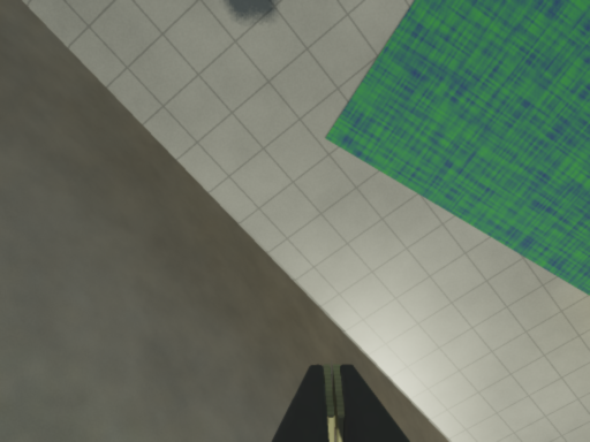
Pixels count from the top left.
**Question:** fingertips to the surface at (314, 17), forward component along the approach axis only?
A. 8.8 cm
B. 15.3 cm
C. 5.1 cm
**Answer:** A.

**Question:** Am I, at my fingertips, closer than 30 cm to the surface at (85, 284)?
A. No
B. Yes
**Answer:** B.

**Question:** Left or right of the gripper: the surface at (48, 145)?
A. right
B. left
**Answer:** B.

